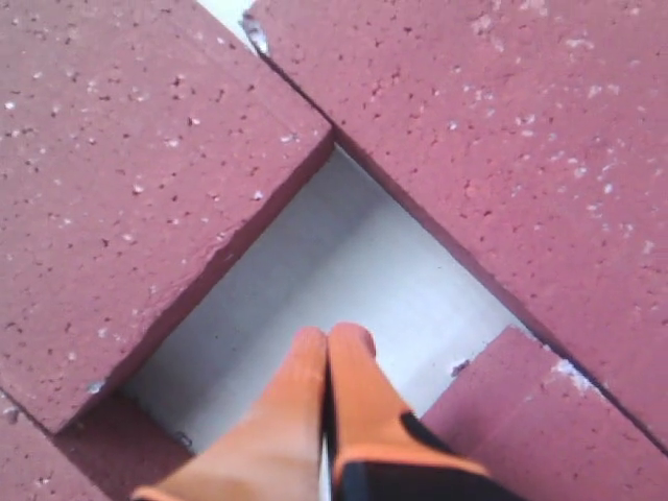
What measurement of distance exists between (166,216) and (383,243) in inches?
3.17

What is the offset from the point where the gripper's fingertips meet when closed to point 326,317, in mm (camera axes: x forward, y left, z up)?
(73, 2, -2)

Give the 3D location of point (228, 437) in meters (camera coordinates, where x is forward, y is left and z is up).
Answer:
(0.073, 0.015, -0.029)

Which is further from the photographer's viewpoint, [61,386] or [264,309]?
[264,309]

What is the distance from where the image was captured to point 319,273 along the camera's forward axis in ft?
0.633

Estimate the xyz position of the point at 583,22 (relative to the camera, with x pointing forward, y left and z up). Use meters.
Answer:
(0.145, -0.070, 0.058)

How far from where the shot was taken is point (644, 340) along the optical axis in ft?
0.481

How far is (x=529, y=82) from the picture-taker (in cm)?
14.6

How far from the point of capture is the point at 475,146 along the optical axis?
0.146 meters

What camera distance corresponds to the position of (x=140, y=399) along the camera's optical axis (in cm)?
19.8

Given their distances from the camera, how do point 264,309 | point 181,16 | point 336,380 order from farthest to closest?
point 264,309
point 181,16
point 336,380

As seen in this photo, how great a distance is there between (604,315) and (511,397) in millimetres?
35

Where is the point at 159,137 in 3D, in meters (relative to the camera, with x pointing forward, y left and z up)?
(0.146, 0.049, 0.026)

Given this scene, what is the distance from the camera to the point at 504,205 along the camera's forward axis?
147 mm

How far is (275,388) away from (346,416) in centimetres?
1.4

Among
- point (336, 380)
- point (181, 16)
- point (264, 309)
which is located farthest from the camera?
point (264, 309)

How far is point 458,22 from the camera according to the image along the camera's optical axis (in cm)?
14.5

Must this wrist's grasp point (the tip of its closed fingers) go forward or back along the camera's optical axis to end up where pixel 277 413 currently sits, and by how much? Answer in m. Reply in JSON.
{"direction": "back", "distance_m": 0.040}

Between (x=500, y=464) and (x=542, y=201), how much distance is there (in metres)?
0.076

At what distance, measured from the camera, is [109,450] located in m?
0.166

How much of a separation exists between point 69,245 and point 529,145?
0.440ft

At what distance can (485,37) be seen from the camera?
145 millimetres

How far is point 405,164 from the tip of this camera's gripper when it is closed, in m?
0.061

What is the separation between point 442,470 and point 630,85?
126 millimetres

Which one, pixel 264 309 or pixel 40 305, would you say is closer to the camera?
pixel 40 305

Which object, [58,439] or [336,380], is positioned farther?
[58,439]

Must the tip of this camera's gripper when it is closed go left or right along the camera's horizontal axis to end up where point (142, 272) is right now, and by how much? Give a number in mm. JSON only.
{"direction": "left", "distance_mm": 54}
